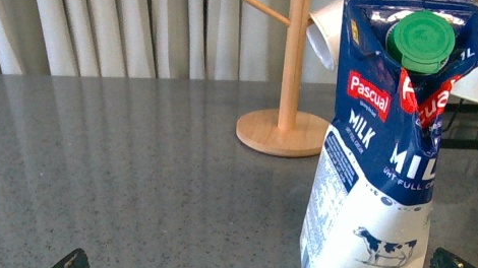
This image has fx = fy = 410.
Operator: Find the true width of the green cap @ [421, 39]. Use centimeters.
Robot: My estimate is 3.0 centimeters.
